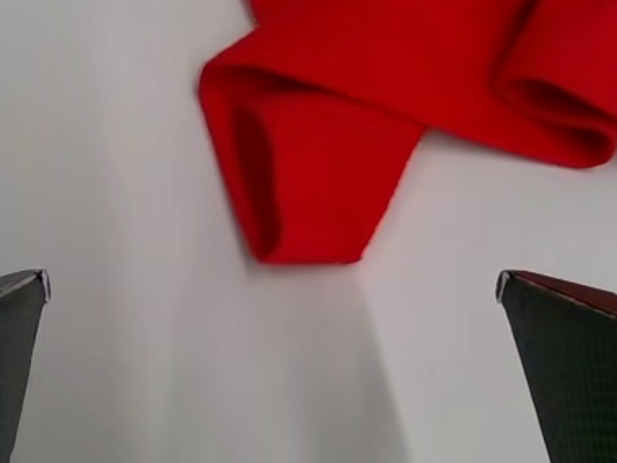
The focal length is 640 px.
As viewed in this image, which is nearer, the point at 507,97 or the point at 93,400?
the point at 93,400

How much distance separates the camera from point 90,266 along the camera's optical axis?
0.133m

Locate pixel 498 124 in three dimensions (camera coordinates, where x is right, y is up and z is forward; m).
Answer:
(0.049, 0.028, 0.171)

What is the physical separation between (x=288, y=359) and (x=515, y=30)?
0.375 ft

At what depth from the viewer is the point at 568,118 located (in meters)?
0.172

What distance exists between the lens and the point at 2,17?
16.0cm

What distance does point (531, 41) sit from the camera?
6.89 inches

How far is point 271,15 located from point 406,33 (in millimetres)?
36

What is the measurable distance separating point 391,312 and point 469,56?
78mm

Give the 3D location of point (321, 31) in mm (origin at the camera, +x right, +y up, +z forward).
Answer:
(3, 50, 162)

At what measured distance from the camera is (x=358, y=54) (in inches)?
6.39

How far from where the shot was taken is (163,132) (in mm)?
152

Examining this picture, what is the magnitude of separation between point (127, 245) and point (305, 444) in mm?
56

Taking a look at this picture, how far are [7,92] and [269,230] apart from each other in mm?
74

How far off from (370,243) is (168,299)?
0.156 feet

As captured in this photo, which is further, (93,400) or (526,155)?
(526,155)

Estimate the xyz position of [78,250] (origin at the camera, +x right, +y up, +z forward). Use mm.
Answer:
(-50, -4, 134)

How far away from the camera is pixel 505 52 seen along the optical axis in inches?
7.08

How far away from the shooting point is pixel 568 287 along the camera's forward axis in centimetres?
9.3

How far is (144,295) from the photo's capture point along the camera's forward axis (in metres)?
0.133
